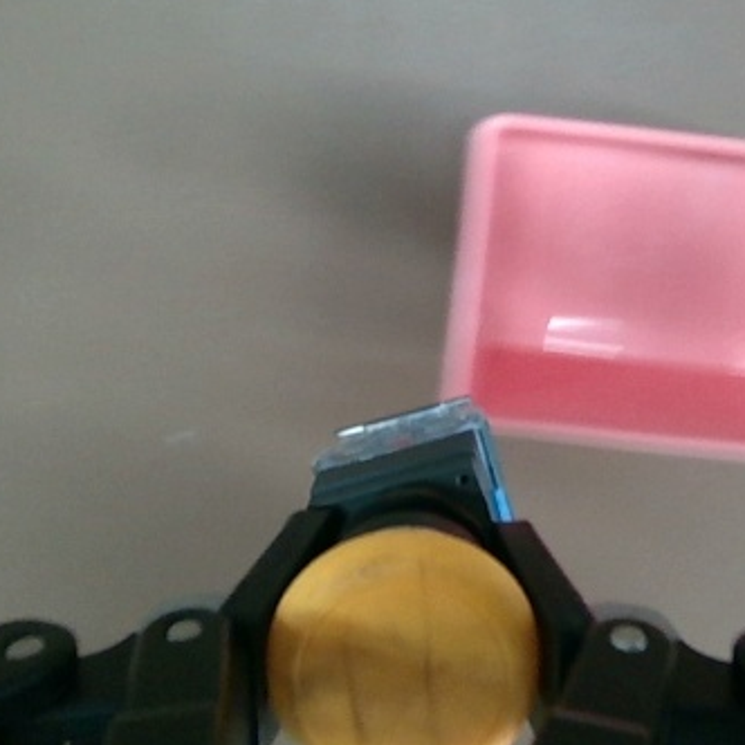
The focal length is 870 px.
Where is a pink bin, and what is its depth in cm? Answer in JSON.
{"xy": [667, 290], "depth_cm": 36.5}
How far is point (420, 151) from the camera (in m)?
0.356
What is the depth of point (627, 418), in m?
0.316
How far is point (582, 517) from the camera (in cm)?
38.7
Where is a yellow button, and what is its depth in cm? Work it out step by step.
Position in the image: (405, 636)
Endpoints: (268, 655), (537, 655)
Apparent span = 537 - 268 = 269 px
Real span: about 3.8 cm
Depth = focal length * real span / apparent span = 870 * 3.8 / 269 = 12.3 cm
